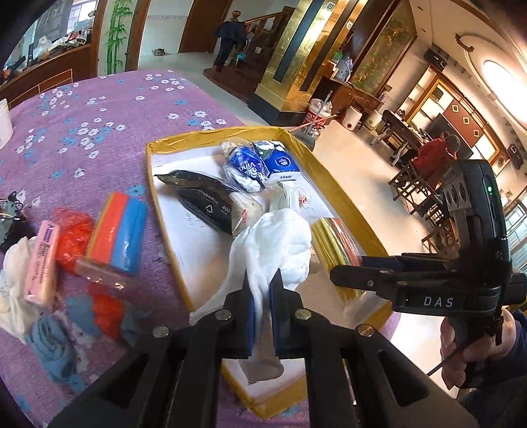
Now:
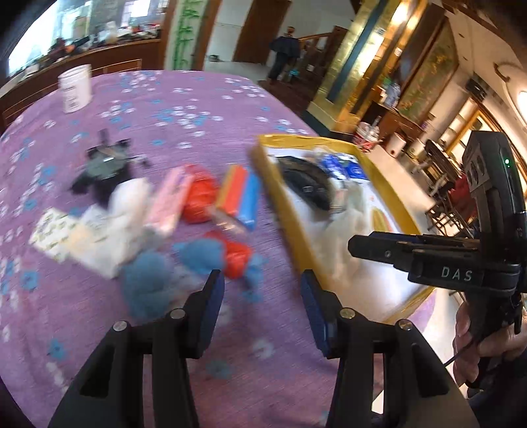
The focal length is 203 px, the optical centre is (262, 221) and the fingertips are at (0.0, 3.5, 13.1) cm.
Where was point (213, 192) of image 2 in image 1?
[88, 236]
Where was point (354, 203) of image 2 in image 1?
[276, 211]
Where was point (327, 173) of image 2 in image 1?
[228, 186]
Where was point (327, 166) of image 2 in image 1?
[237, 165]
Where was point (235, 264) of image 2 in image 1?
[105, 324]
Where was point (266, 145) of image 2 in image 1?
[159, 153]
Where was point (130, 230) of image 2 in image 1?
[19, 302]
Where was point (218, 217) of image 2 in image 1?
[91, 269]
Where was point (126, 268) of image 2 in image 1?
[27, 338]
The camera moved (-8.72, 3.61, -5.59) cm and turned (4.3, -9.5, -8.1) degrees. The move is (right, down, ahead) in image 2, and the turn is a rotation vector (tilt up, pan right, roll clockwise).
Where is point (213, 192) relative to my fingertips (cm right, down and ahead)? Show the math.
In image 1: (88, 236)
Lens distortion: too large to triangulate
Depth by eye ≈ 21.8 cm
Right of the camera ≈ -5.5 cm
Down from the camera ≈ -3.2 cm
From the fingertips = (right, down, depth) - fingertips = (-5.5, -3.2, 21.8) - (0.0, 3.5, 13.1) = (-5.5, -6.7, 8.7) cm
Would the fingertips close on that exact spot? no
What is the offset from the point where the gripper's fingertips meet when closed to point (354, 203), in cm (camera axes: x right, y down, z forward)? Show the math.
In image 1: (276, 211)
Lens distortion: too large to triangulate
Depth by eye ≈ 27.9 cm
Right of the camera ≈ 13.7 cm
Down from the camera ≈ -2.7 cm
From the fingertips = (right, down, depth) - fingertips = (13.7, -2.7, 27.9) - (0.0, 3.5, 13.1) = (13.7, -6.2, 14.8) cm
Would the fingertips close on that exact spot? no
